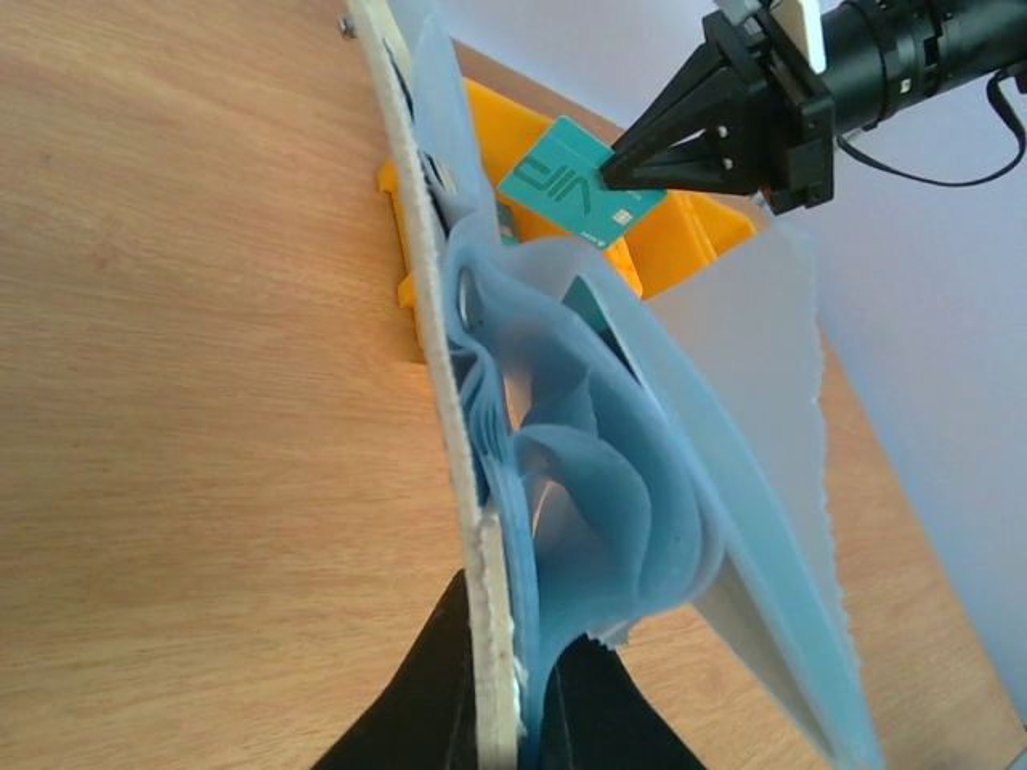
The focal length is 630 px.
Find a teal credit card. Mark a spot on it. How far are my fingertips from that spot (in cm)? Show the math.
Where the fingertips would meet: at (512, 602), depth ≈ 9.5 cm
Teal credit card: at (557, 180), depth ≈ 33.7 cm
Ahead = object depth - fingertip depth = 33.7 - 9.5 = 24.2 cm
Right of the fingertips ≈ 2.6 cm
Down from the fingertips ≈ -14.1 cm
Distance = √(ahead² + right² + down²) = √(24.2² + 2.6² + (-14.1)²) = 28.1 cm
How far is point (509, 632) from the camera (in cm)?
6.1
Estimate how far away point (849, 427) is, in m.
0.71
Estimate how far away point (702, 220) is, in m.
0.55
